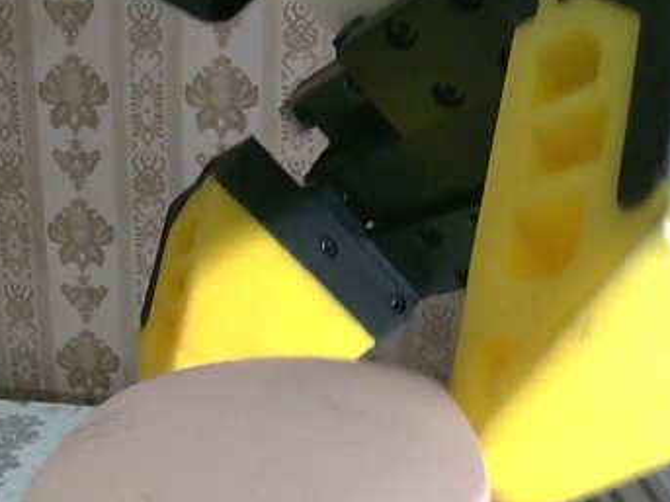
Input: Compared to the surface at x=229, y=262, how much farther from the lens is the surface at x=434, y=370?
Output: 59.0 centimetres
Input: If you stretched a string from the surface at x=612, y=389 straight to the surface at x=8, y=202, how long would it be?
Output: 74.0 centimetres
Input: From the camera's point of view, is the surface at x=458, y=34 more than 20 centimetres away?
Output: No
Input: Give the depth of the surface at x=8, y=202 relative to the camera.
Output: 73.1 centimetres
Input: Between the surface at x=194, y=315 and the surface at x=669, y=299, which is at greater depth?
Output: The surface at x=194, y=315
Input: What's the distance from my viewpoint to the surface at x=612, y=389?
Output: 8.5 centimetres
